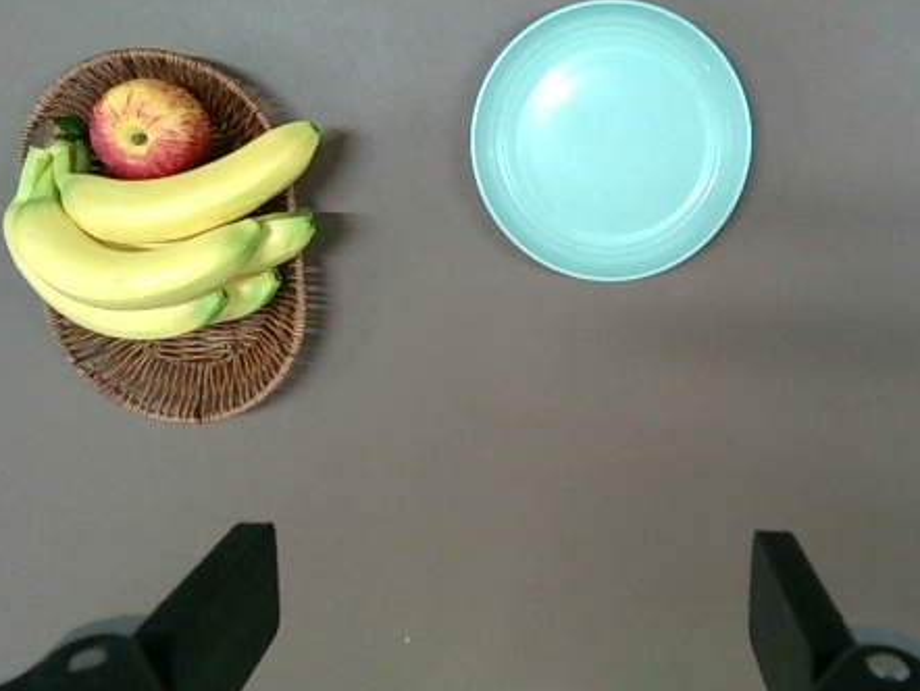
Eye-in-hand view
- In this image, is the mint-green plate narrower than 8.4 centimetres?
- no
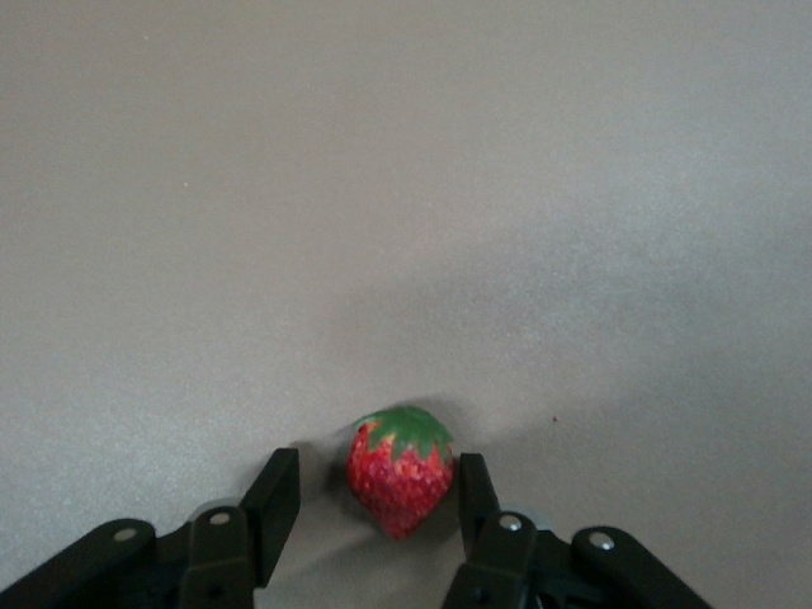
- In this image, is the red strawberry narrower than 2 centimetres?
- no
